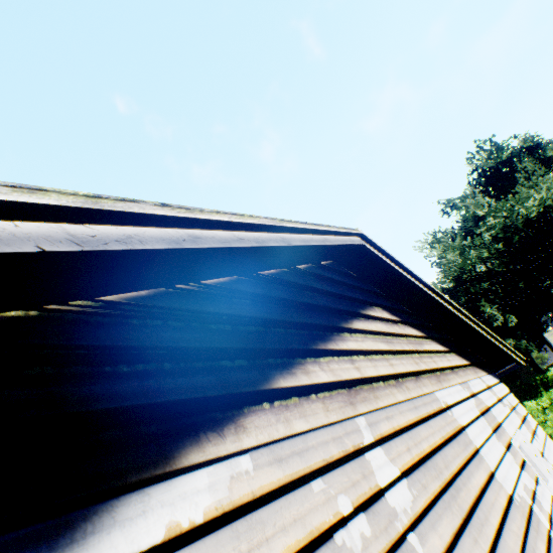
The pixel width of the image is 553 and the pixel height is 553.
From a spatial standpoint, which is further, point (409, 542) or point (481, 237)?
point (481, 237)

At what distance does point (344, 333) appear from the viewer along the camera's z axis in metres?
3.47

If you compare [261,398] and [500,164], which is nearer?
[261,398]

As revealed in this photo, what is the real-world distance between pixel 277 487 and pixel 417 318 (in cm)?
526

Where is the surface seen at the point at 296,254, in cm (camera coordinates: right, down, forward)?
(20, -23, 340)

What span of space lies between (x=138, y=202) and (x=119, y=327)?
0.67 metres

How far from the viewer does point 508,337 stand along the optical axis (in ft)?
179

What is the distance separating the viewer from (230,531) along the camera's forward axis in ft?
4.46

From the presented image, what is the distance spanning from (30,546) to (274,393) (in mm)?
1348

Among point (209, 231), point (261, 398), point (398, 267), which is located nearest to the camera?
point (209, 231)

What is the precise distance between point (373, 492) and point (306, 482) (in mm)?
608

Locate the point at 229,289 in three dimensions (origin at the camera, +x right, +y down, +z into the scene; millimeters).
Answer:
(-379, 103, 2532)

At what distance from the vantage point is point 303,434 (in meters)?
2.03

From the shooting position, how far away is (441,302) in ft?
19.6

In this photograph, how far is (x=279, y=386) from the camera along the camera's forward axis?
218cm

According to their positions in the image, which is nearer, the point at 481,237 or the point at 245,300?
the point at 245,300

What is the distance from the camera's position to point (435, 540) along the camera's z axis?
7.31ft

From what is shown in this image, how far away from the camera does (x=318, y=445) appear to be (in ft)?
6.75

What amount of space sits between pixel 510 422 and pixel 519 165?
6890cm

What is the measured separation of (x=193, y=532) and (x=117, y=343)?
852 millimetres

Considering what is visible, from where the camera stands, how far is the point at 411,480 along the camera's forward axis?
98.3 inches

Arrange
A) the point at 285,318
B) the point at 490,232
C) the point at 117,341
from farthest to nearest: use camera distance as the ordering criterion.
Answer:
the point at 490,232 > the point at 285,318 > the point at 117,341

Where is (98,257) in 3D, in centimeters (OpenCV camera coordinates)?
(-67, -7, 119)
